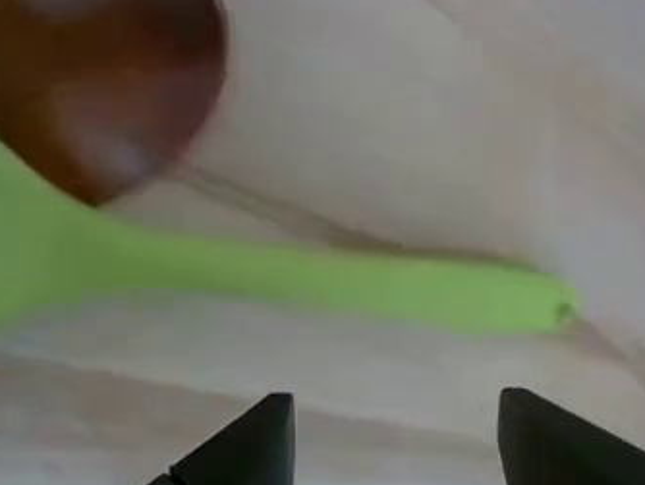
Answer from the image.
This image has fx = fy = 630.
Q: In the camera image, with column numbers increasing leftward, does the brown spoon at (64,37) have a larger or smaller column number than the gripper?
A: larger
Q: If the brown spoon at (64,37) slid a bit rightward in the camera's view, would the room between it and the gripper become smaller or larger?
A: smaller
